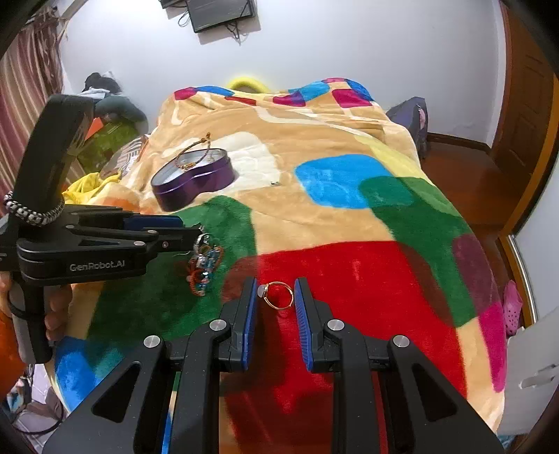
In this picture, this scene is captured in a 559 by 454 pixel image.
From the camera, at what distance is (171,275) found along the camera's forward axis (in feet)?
0.531

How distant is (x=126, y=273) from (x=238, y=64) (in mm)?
1531

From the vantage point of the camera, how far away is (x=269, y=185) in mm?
231

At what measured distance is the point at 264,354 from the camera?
0.110 m

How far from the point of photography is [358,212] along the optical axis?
0.173 metres

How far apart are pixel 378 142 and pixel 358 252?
22.1 cm

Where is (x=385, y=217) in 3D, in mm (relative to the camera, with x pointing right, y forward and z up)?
(96, 166, 12)

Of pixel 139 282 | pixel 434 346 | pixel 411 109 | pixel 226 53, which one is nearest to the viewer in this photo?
pixel 434 346

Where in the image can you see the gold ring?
[277,296]

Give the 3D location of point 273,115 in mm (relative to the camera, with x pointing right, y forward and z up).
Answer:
(2, 354, 211)

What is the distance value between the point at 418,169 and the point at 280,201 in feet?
0.664

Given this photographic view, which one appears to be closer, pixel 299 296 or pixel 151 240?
pixel 299 296

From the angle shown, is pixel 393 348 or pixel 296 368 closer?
pixel 393 348

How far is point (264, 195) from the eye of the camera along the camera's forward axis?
0.704 ft

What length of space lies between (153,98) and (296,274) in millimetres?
1876

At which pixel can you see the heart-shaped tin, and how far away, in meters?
[192,180], 0.228 meters

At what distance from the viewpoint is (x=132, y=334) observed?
122mm

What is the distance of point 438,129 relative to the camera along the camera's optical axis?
46.48 inches

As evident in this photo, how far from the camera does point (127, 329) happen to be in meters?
0.124
